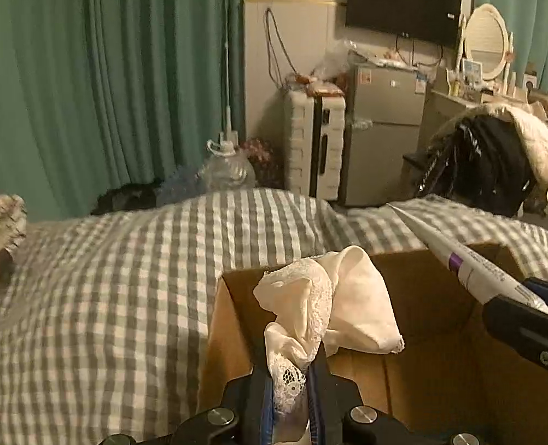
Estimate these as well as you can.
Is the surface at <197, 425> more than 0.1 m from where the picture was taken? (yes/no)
No
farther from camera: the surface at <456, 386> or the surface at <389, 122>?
surface at <389, 122>
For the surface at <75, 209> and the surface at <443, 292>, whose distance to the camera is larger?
surface at <75, 209>
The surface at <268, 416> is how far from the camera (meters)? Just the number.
0.073
